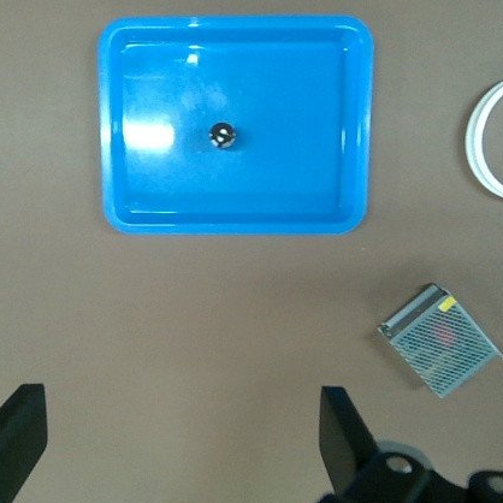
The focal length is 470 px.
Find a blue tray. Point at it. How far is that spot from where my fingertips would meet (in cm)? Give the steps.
Where the fingertips would meet: at (182, 412), depth ≈ 16.4 cm
Blue tray: at (286, 80), depth ≈ 59.6 cm
Ahead = object depth - fingertip depth = 59.6 - 16.4 = 43.2 cm
Right of the fingertips ≈ 10.6 cm
Down from the fingertips ≈ -26.2 cm
Distance = sqrt(ahead^2 + right^2 + down^2) = sqrt(43.2^2 + 10.6^2 + (-26.2)^2) = 51.6 cm
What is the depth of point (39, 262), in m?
0.637
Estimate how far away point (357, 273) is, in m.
0.634
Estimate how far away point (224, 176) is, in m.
0.616
